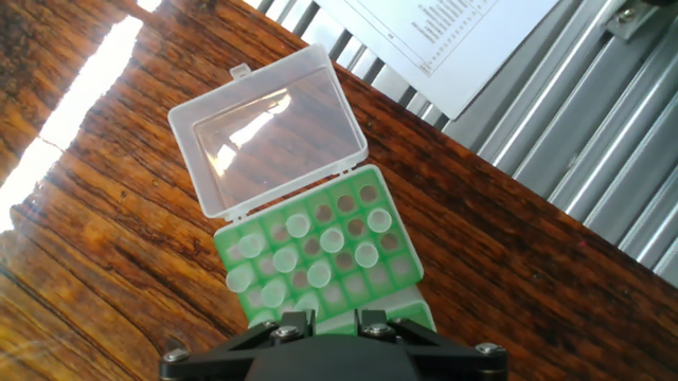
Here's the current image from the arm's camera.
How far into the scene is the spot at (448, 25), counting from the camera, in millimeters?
Roughly 443 millimeters

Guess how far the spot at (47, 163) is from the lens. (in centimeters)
Roughly 47.1 centimeters

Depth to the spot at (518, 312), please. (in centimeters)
Roughly 45.4 centimeters

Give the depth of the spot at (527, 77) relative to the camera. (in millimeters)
Roughly 445 millimeters

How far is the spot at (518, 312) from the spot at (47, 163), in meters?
Roughly 0.477 meters

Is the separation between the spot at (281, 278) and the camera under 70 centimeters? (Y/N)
Y

